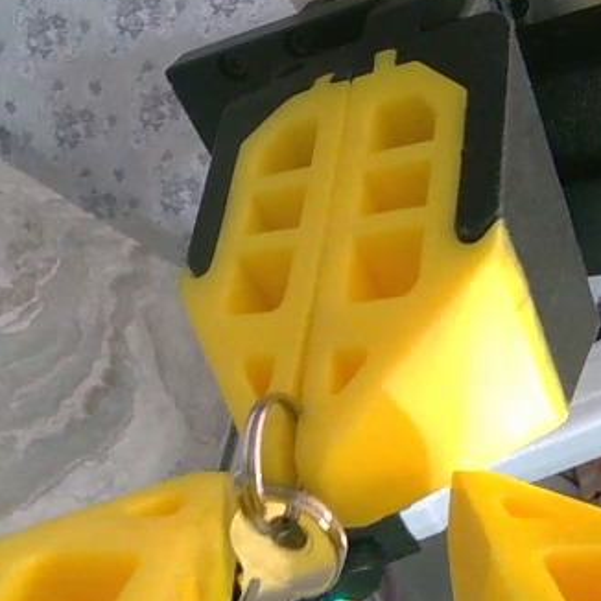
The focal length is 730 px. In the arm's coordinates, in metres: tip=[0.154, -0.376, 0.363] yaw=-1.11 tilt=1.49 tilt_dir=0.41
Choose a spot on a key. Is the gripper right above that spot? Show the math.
Key: pixel (292, 559)
Where the gripper would land: (341, 511)
Error right in the picture ≈ -0.005 m
Error up in the picture ≈ -0.009 m
Picture right, in the arm's axes = (cos(yaw), sin(yaw)) = (cos(-1.11), sin(-1.11)) = (0.445, -0.896)
Picture up, in the arm's axes = (-sin(yaw), cos(yaw)) = (0.896, 0.445)
Move = error right × picture right + error up × picture up = -0.005 × (0.445, -0.896) + (-0.009) × (0.896, 0.445) = (-0.010, 0.000) m
New position = tip + move = (0.154, -0.376) + (-0.010, 0.000) = (0.144, -0.376) m
Length of the move = √((-0.010)² + 0.000²) = 0.010 m
Lined up (within 0.02 m)? 0.010 < 0.02, so yes
